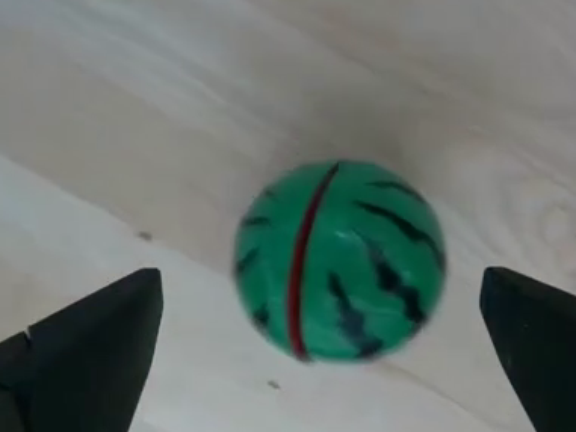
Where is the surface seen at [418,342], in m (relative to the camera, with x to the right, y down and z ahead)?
(0.051, 0.049, 0.192)

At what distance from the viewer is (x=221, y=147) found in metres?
0.169

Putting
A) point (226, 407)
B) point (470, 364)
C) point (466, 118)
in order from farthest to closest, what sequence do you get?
point (226, 407) > point (470, 364) > point (466, 118)

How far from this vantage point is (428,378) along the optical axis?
7.80 inches

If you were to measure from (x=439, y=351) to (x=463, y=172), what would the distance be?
2.88 inches

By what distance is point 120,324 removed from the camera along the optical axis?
0.085 metres

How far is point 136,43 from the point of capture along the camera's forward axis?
15.9 cm

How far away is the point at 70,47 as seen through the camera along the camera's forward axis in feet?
0.530

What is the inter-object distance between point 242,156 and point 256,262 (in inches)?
2.04

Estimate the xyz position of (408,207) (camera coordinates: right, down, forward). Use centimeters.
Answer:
(3.2, -0.2, 13.1)

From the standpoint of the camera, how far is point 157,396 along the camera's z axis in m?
0.217

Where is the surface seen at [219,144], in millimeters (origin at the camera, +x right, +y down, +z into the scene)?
(-24, -25, 169)

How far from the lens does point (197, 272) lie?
0.624ft

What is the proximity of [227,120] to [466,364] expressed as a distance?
13.2cm

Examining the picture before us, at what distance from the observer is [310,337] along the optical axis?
12.8cm

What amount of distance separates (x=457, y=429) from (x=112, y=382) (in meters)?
0.171

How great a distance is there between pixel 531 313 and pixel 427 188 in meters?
0.082

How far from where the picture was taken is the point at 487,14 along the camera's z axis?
144 mm

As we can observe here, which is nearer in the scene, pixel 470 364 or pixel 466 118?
pixel 466 118

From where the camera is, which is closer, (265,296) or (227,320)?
(265,296)

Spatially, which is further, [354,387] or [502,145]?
[354,387]

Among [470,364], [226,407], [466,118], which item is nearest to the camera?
[466,118]

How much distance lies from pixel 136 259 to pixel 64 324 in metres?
0.117
